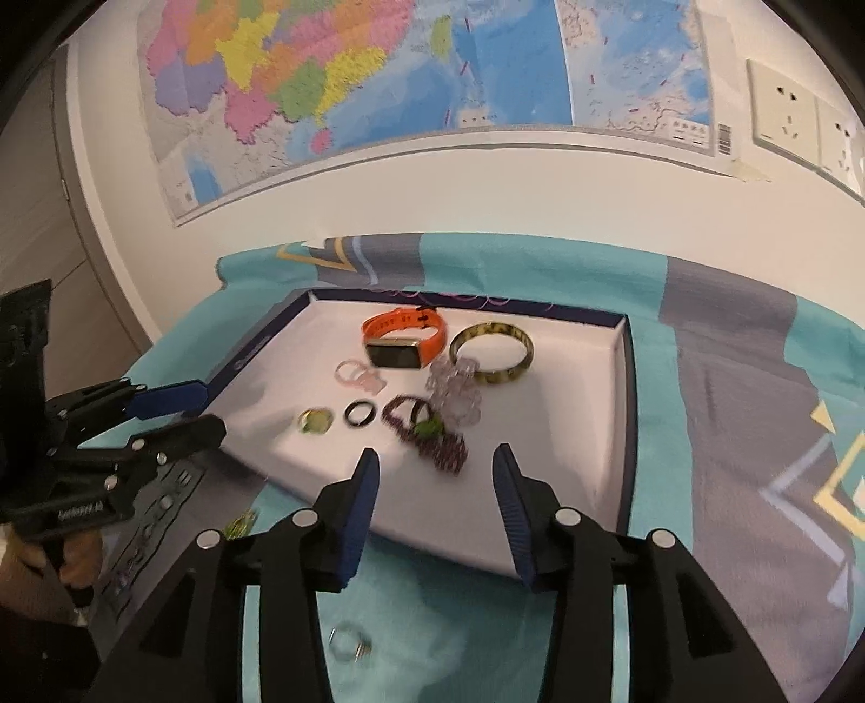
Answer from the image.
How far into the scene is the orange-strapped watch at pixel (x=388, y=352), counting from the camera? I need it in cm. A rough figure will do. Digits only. 24
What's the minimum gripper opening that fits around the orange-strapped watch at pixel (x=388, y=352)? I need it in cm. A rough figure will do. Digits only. 6
